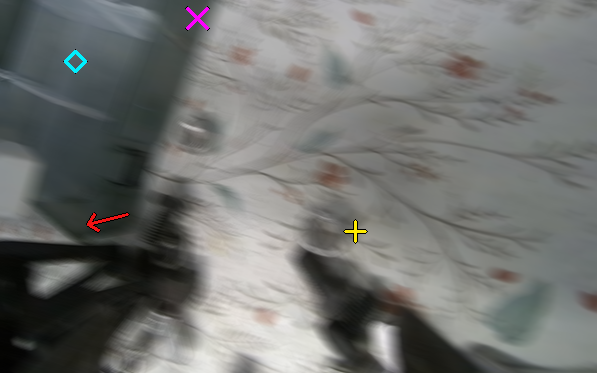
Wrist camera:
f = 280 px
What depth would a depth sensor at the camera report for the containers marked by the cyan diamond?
approximately 176 millimeters
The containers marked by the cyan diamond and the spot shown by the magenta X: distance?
approximately 95 millimeters
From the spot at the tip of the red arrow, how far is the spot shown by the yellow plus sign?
approximately 172 millimeters
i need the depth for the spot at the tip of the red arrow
approximately 170 millimeters
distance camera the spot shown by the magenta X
approximately 195 millimeters
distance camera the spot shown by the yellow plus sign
approximately 176 millimeters
